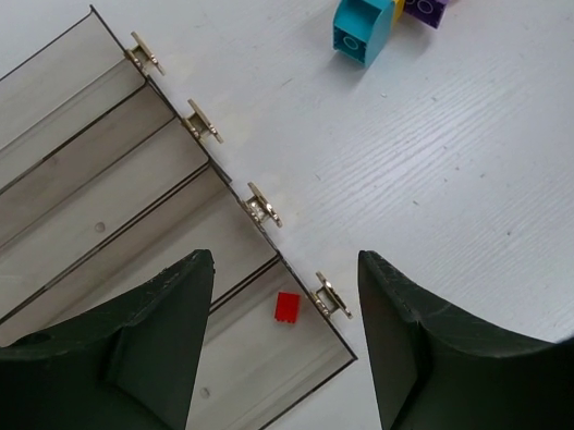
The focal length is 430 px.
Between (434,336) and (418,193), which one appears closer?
(434,336)

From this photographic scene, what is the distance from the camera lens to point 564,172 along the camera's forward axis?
0.326 metres

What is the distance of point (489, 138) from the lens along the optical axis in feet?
1.107

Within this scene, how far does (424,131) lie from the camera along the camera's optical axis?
1.129 feet

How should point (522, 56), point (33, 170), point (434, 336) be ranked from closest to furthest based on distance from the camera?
point (434, 336)
point (522, 56)
point (33, 170)

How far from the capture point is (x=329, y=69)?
0.363m

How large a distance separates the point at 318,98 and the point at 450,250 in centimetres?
16.4

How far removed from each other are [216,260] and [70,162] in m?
0.157

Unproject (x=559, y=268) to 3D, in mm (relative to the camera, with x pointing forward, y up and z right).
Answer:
(314, -40, 206)

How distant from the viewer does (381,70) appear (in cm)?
35.8

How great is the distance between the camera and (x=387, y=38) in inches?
13.84

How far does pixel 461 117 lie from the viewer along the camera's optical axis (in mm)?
343

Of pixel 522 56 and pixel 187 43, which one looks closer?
pixel 522 56

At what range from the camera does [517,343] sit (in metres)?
0.069

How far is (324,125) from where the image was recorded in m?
0.354

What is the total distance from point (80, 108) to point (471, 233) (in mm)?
348

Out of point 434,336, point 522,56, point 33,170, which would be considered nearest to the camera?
point 434,336

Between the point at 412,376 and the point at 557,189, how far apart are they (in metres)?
0.315

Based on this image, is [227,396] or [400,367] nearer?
[400,367]

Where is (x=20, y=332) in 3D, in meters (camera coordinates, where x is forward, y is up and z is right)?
(0.348, -0.095, -0.216)

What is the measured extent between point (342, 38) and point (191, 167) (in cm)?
16.2

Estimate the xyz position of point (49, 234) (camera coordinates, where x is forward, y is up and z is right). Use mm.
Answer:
(361, -16, -200)

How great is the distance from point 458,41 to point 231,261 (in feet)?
0.868
